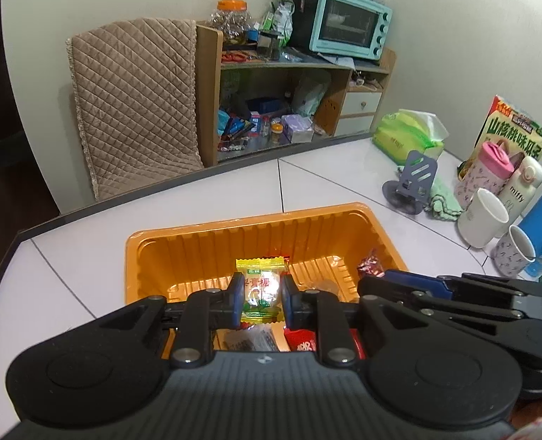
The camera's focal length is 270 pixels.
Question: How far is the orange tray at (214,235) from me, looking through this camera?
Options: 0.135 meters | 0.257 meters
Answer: 0.257 meters

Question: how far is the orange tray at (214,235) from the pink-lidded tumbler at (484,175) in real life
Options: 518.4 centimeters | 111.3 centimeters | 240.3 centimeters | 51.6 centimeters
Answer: 51.6 centimeters

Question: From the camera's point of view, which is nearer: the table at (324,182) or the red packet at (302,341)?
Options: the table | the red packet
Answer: the red packet

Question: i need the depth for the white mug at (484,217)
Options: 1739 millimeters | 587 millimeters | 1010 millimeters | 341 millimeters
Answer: 341 millimeters

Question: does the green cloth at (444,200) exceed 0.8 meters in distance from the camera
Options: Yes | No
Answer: No

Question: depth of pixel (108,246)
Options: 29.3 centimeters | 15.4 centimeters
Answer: 29.3 centimeters

